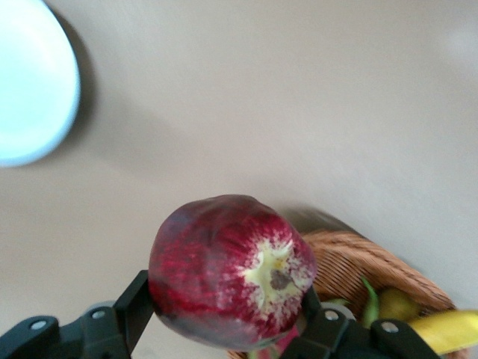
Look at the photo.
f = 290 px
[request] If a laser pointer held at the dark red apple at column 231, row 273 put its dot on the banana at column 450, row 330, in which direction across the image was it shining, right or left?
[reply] right
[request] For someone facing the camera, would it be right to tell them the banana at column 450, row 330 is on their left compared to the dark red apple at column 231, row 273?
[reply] yes
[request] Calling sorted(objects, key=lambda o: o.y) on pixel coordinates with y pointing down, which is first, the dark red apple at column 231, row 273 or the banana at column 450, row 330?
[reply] the dark red apple
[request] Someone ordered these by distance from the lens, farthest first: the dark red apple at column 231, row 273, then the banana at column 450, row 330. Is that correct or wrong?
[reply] wrong
